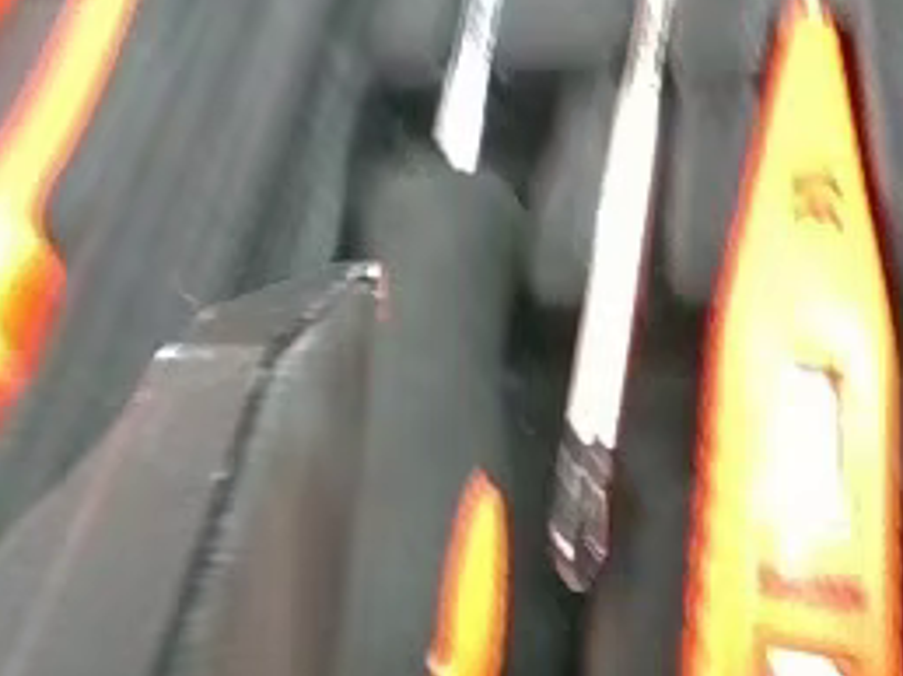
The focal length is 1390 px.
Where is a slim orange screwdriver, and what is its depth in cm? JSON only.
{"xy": [789, 523], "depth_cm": 11.8}
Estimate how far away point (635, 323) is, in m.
0.151
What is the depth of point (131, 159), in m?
0.159
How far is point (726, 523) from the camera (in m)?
0.119
